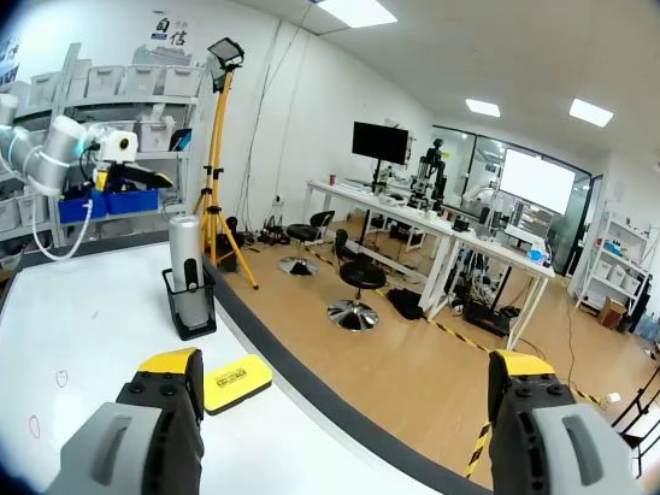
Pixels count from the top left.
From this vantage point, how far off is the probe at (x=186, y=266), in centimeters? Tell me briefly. The camera is separated from the probe at (x=186, y=266) by 34.5 cm.
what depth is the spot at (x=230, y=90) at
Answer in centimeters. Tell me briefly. The estimated depth of the spot at (x=230, y=90) from the camera is 208.2 cm.
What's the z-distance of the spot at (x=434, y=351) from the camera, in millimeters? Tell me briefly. The spot at (x=434, y=351) has a depth from the camera of 1521 mm.
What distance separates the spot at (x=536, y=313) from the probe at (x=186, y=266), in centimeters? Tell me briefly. Measured point to point, the spot at (x=536, y=313) and the probe at (x=186, y=266) are 326.3 cm apart.
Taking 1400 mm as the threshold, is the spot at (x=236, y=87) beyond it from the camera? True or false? True.
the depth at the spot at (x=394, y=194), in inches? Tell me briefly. The camera is separated from the spot at (x=394, y=194) by 103.5 in.
